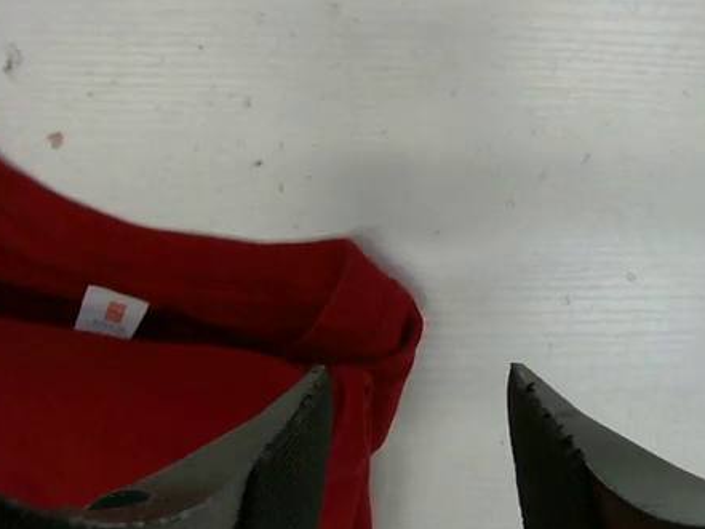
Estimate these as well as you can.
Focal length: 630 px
> Looking at this photo, what's the depth of the spot at (363, 222)? No need to be exact.
22 centimeters
> Is the spot at (445, 266) less than 50 centimeters from the camera? (yes/no)
yes
> What distance is the spot at (298, 392) from the camera at? No need to be exact.
12 centimeters
> what is distance of the spot at (585, 405) to the camera
No need to be exact.
23 centimeters
